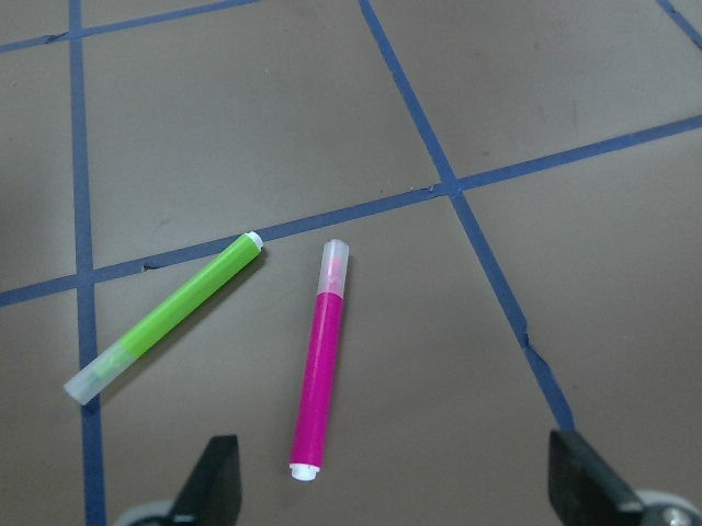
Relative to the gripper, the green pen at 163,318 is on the left.
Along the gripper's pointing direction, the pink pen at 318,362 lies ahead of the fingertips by eleven centimetres.
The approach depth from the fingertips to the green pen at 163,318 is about thirteen centimetres.
